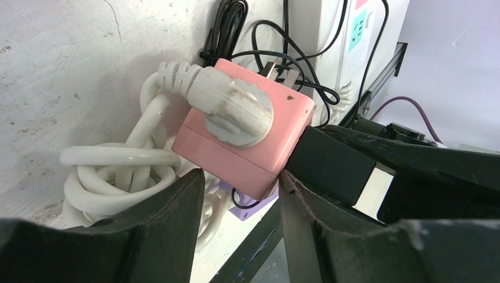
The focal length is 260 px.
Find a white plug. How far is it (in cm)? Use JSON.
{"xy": [234, 104], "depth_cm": 10.8}
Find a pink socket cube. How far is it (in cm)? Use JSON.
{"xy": [249, 167], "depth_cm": 12.7}
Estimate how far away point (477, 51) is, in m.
0.542
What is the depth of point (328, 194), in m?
0.144
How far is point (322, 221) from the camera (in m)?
0.073
